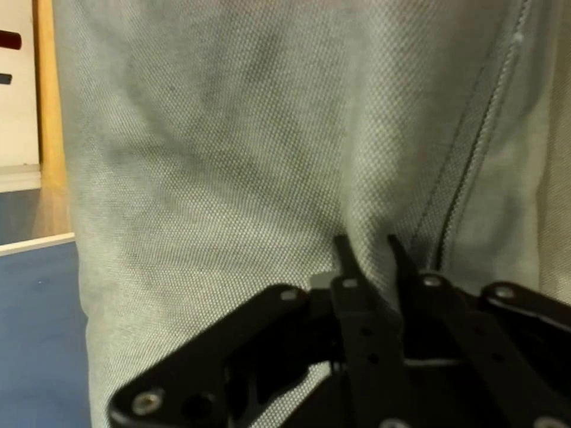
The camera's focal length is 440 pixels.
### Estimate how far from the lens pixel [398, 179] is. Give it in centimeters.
It's roughly 15 cm from the lens.

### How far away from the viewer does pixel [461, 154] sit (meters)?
Roughly 0.16 m from the viewpoint.

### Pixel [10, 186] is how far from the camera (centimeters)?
Close to 203 cm.

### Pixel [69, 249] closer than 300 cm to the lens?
yep

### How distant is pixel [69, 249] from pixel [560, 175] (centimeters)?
About 147 cm, straight-line.

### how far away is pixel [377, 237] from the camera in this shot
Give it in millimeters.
It's roughly 148 mm from the lens.

